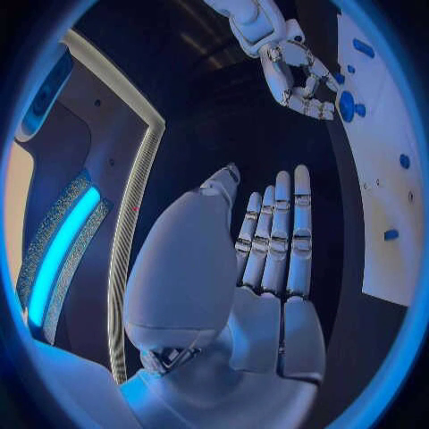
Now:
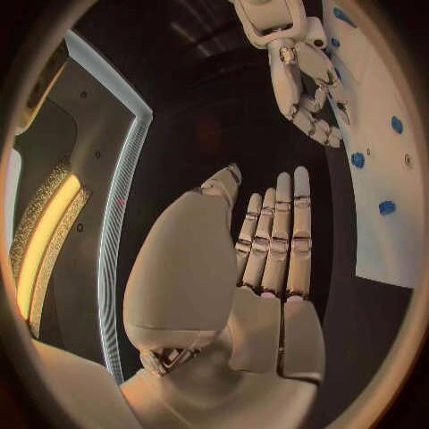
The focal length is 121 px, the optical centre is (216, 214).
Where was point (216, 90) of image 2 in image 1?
[228, 102]
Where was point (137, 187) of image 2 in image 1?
[150, 196]
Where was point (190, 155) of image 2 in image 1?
[204, 167]
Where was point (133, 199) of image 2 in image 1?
[146, 208]
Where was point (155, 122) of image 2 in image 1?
[169, 132]
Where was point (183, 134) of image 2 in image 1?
[196, 146]
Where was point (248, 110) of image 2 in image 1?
[260, 123]
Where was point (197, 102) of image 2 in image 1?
[210, 113]
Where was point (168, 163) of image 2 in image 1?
[181, 174]
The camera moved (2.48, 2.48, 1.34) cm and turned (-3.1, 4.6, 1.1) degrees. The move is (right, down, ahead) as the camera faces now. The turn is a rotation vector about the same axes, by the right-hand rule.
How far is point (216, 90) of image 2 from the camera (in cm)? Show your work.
Match in image 1: (228, 102)
Lens distortion: too large to triangulate
Estimated depth ~ 99.9 cm
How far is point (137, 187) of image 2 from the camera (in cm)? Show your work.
Match in image 1: (150, 196)
Lens distortion: too large to triangulate
Estimated depth ~ 110.9 cm
